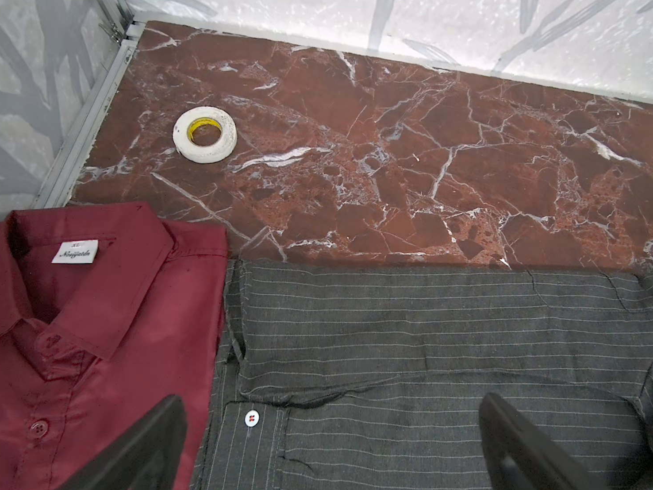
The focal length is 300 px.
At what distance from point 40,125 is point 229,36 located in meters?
0.266

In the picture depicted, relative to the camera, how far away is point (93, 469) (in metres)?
0.067

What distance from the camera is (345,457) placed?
0.869ft

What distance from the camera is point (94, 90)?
0.442m

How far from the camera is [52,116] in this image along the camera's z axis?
0.395m

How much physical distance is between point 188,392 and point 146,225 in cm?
15.3

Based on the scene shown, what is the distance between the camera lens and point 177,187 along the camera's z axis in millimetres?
350

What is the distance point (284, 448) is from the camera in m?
0.258

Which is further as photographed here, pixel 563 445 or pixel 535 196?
pixel 535 196

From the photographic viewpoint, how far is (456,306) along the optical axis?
1.051ft

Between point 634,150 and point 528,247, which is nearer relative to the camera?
point 528,247

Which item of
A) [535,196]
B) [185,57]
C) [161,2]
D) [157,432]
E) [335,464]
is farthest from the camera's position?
[161,2]

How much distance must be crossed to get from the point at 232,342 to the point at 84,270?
0.512 ft

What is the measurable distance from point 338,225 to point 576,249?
29.7 cm

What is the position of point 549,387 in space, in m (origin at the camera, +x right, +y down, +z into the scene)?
(0.226, 0.134, 0.297)

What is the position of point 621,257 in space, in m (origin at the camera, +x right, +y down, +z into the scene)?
(0.368, 0.014, 0.364)

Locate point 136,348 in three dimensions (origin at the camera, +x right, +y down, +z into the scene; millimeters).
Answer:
(-168, 85, 267)

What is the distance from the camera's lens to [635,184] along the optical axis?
40.0 centimetres

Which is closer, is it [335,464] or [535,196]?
[335,464]

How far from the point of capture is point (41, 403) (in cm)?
24.9

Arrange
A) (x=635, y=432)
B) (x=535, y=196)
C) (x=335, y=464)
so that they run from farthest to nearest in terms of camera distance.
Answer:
(x=535, y=196) → (x=635, y=432) → (x=335, y=464)

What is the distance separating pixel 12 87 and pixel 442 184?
1.687ft

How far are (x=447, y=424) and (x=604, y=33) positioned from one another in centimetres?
53.8
